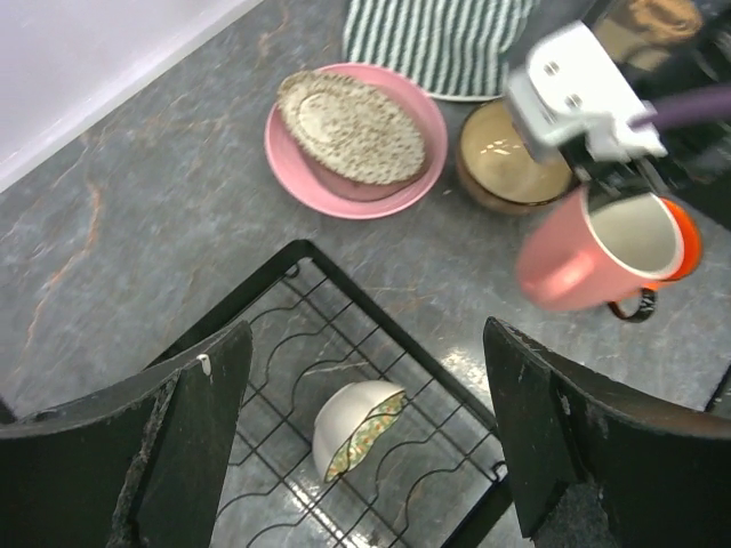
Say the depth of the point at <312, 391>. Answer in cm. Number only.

43.3

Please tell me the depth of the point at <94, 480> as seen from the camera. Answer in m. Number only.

0.066

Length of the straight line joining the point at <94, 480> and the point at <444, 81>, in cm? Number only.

56.8

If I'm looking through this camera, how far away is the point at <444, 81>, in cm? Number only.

54.8

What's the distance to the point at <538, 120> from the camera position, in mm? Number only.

204

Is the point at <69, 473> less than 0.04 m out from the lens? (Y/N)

N

